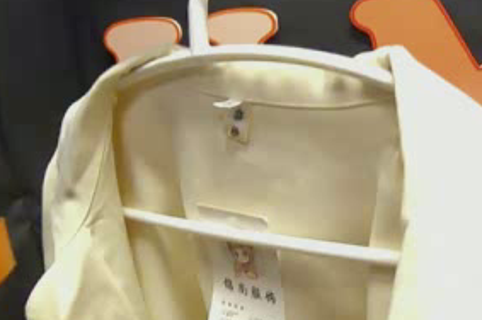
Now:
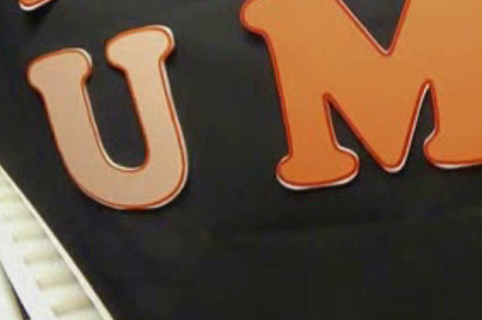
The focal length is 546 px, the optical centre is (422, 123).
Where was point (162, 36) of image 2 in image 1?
[266, 19]
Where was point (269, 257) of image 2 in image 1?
hidden
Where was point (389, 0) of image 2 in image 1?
out of view
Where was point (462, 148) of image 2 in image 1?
out of view
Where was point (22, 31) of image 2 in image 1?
out of view
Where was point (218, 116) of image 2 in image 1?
hidden
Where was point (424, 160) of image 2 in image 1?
out of view
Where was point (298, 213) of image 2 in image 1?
hidden
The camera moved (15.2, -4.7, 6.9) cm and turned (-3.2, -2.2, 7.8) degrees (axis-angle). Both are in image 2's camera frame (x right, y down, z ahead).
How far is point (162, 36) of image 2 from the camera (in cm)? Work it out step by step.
In image 1: (266, 19)
Lens distortion: too large to triangulate
Estimated depth ≈ 75.6 cm
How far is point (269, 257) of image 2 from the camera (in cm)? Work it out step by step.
In image 1: hidden, so can't triangulate
Estimated depth ≈ 81.6 cm
